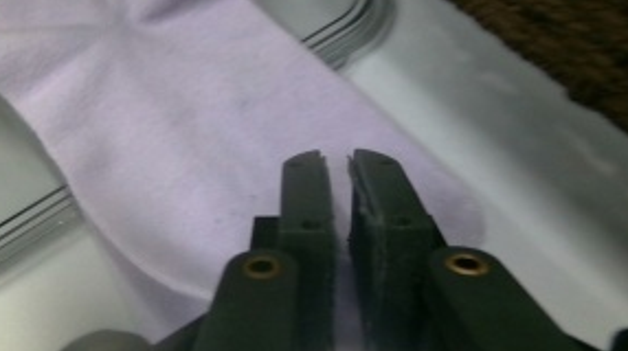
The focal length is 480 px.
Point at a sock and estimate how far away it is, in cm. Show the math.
Location: (192, 106)
Endpoints: (107, 253), (308, 51)
Size in pixels = √((308 − 107)² + (253 − 51)²) = 285 px
Actual size ≈ 7.9 cm
Distance from the camera = focal length × actual size ÷ size in pixels = 480 × 7.9 ÷ 285 = 13.3 cm
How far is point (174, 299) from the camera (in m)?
0.096
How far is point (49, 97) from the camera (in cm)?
12.7
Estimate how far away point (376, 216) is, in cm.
7.3
